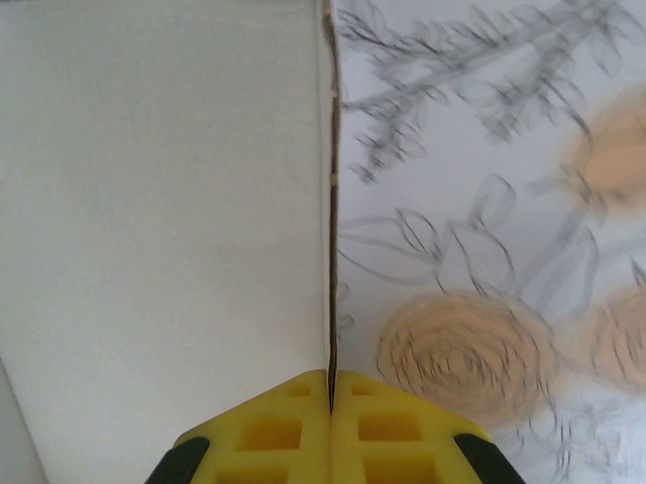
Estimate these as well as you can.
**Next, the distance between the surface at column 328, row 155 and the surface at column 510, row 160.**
36 mm.

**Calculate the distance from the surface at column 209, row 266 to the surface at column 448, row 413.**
67 mm.

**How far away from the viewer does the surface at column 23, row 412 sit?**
153 mm.

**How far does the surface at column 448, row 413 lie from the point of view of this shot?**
70 mm.

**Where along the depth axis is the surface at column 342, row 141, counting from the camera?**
82 mm.

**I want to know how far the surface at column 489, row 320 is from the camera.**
87 mm.

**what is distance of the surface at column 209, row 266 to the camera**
104 mm.

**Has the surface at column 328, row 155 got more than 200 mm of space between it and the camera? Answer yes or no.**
No.

